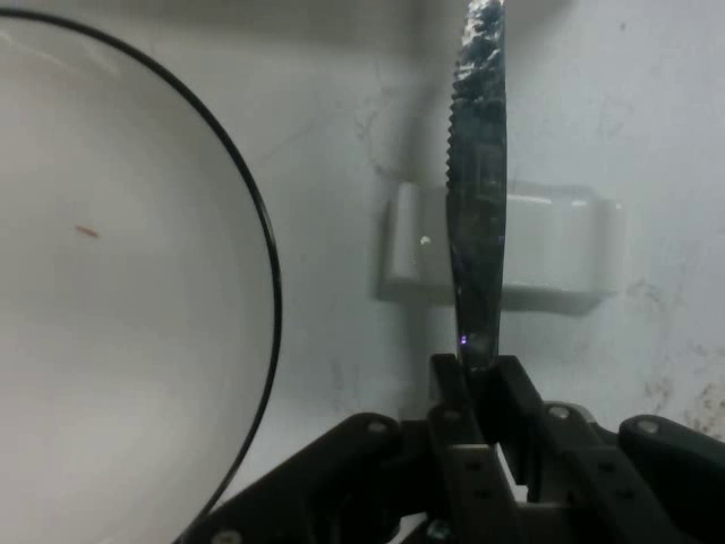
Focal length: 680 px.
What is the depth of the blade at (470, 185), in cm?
16.7
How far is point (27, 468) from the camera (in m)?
0.218
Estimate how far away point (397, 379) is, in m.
0.224
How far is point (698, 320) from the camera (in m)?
0.226
